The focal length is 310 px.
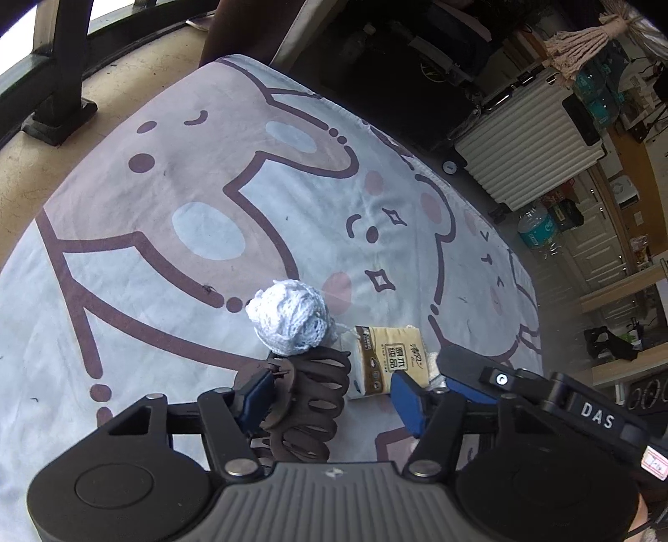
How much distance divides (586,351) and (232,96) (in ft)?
6.80

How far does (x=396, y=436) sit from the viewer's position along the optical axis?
9.95 inches

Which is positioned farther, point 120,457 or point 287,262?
point 287,262

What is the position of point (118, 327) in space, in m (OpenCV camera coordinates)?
(-0.141, 0.015, 0.170)

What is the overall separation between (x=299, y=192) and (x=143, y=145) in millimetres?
160

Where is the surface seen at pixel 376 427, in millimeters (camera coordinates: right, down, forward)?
(37, 103, 246)

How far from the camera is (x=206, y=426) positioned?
7.6 cm

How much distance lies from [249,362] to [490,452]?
0.576 feet

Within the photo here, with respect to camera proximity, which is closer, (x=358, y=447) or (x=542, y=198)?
(x=358, y=447)

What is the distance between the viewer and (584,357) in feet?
4.44

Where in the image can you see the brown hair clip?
(311, 400)

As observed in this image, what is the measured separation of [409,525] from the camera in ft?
0.14

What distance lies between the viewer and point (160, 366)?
17.7 centimetres

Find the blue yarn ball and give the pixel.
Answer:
[290,316]

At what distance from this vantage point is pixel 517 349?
0.44 m

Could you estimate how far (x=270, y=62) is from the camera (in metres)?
0.34

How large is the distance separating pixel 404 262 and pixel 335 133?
188 mm

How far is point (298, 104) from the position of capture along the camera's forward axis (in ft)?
1.10

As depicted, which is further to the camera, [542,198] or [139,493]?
[542,198]
